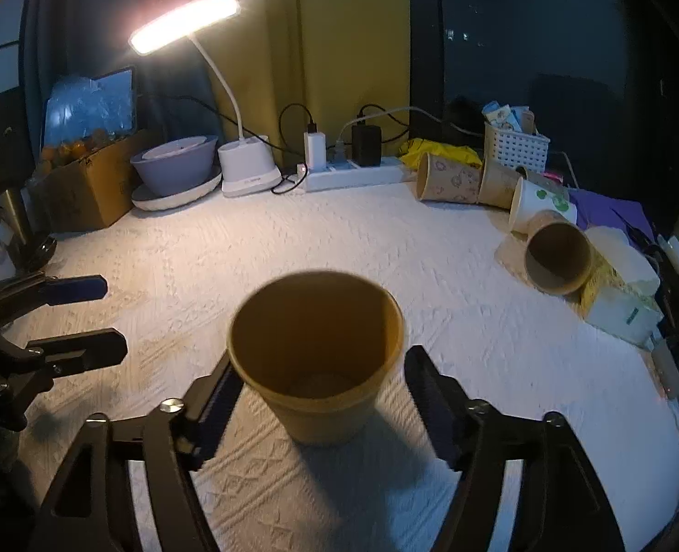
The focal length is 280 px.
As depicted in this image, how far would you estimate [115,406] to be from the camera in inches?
5.46

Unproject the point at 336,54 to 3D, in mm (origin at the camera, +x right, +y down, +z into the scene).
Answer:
(0, -348, 346)

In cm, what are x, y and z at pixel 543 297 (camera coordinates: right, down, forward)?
(19.2, 2.0, 21.5)

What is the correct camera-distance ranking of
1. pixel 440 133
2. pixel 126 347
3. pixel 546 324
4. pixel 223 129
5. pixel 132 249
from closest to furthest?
pixel 126 347
pixel 546 324
pixel 132 249
pixel 223 129
pixel 440 133

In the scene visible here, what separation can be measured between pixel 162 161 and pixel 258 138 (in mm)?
168

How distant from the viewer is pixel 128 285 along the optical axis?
0.244 meters

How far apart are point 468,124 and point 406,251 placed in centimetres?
37.3

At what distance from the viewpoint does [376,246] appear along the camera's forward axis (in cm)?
29.2

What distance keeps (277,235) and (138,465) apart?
26.7 cm

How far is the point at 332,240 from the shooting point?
0.302 meters

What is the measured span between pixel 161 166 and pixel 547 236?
1.667 ft

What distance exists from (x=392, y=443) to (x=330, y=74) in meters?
0.479

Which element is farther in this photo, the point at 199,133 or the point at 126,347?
the point at 199,133

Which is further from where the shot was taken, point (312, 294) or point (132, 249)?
point (132, 249)

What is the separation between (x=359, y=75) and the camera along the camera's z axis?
37.2 centimetres

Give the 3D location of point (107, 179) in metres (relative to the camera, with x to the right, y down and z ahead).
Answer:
(-0.381, -0.162, 0.329)

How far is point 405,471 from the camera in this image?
12.1 cm

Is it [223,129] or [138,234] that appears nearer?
[138,234]

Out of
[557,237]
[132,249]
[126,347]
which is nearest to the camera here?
[126,347]

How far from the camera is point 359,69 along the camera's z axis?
0.365 meters

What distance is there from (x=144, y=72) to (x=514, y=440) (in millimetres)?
713

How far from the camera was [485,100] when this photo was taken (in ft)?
1.407

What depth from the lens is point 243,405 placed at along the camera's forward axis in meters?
0.155
